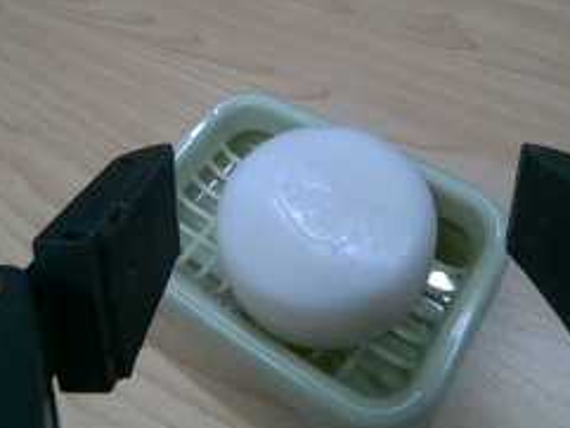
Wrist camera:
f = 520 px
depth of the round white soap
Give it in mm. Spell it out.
One hundred forty-five millimetres
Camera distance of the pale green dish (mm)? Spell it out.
One hundred forty-six millimetres
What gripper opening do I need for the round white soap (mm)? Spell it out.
Sixty-one millimetres
